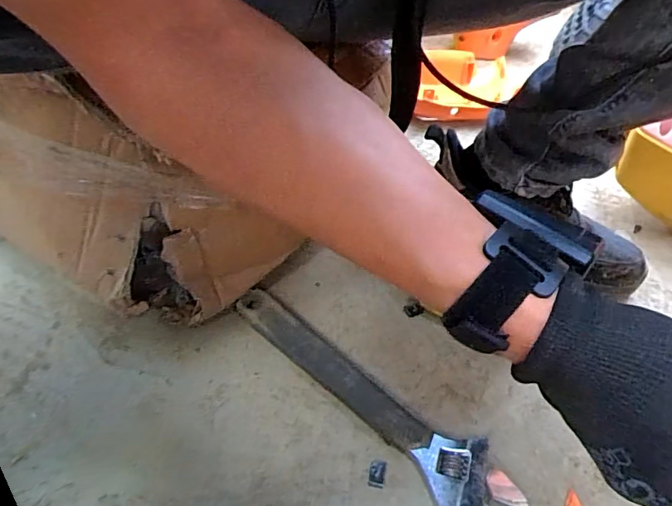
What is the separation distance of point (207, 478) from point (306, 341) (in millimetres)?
130

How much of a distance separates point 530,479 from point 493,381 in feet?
0.271

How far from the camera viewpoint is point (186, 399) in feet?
1.216

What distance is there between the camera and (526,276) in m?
0.194

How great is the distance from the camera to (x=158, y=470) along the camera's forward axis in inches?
13.04

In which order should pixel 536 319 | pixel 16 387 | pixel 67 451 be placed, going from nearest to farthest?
pixel 536 319 → pixel 67 451 → pixel 16 387

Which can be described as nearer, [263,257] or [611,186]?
[263,257]

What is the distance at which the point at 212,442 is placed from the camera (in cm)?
35.0

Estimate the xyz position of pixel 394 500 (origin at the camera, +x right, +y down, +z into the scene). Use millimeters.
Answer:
(42, 177, 325)

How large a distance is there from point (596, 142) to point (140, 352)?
16.35 inches

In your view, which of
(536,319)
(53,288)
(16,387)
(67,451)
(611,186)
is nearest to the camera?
(536,319)

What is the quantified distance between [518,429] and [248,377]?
22.6 cm

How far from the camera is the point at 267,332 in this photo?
0.407 meters

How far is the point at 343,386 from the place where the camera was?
0.374 meters

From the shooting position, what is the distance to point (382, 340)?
0.422m

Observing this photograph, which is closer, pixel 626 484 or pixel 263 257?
pixel 626 484

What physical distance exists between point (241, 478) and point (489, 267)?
24.7cm

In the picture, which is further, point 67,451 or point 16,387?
point 16,387

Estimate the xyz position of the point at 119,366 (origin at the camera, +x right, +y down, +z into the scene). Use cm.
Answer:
(-17.7, 9.3, 38.7)

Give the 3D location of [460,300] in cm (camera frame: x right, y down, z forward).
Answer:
(5.5, 2.1, 19.8)

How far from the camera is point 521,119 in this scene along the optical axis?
1.328 feet

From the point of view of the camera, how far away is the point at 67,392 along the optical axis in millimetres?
369

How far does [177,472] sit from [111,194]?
209 mm
